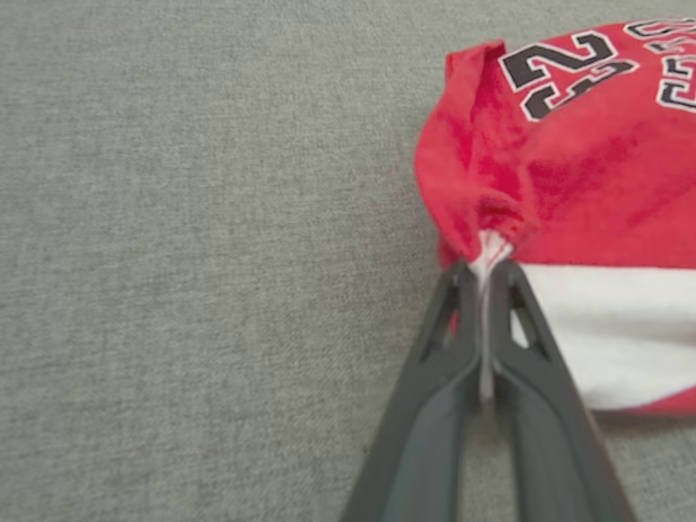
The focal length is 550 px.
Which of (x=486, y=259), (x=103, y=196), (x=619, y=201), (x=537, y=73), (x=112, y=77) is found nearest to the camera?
(x=486, y=259)

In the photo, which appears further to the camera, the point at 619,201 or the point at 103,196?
the point at 103,196

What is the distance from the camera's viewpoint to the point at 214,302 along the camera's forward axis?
0.483ft

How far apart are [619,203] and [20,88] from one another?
184 mm

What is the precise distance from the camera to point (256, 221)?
162 mm

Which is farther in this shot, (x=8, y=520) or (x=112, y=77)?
(x=112, y=77)

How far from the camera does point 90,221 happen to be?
16.3 centimetres

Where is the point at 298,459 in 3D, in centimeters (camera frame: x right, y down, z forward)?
(-0.9, 4.2, 12.5)

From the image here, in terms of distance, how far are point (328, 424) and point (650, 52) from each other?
127 millimetres

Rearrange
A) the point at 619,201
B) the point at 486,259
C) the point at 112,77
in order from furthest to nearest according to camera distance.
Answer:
the point at 112,77
the point at 619,201
the point at 486,259

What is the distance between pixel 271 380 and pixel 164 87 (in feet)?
0.37

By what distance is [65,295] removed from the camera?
150mm

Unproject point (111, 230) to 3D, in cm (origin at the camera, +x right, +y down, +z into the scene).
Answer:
(-5.8, -0.8, 16.1)

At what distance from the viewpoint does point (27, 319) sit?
0.15 m

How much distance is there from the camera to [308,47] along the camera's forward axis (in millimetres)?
215

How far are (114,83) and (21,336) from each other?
9.2cm

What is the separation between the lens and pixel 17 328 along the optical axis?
145mm

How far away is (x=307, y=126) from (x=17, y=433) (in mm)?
109

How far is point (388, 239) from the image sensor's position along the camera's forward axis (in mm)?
158

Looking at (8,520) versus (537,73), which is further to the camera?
(537,73)

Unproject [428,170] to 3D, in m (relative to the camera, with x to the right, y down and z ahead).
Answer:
(0.016, -0.018, 0.113)

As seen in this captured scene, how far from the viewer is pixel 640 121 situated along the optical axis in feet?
0.39

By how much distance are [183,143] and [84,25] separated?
0.255ft
